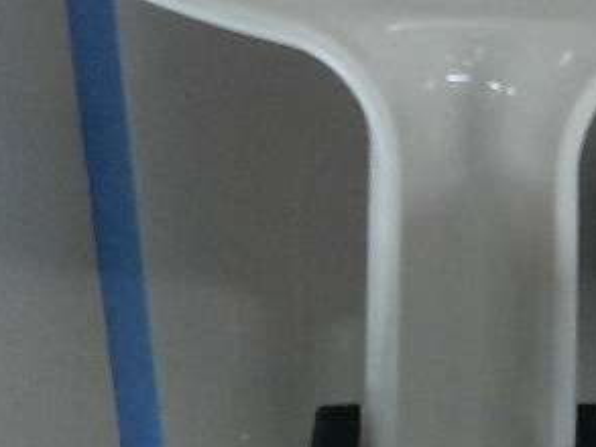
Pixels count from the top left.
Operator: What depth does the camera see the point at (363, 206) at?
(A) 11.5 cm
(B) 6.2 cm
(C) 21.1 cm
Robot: (C)
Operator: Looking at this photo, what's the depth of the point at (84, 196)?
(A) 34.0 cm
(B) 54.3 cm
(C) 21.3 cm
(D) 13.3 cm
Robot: (C)
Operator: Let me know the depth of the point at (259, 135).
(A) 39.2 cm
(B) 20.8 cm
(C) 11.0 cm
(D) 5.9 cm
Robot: (B)
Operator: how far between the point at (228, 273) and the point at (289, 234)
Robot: 1.6 cm
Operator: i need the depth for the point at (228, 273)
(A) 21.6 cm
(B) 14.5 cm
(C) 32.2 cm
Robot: (A)
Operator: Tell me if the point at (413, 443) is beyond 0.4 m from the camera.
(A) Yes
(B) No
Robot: (B)
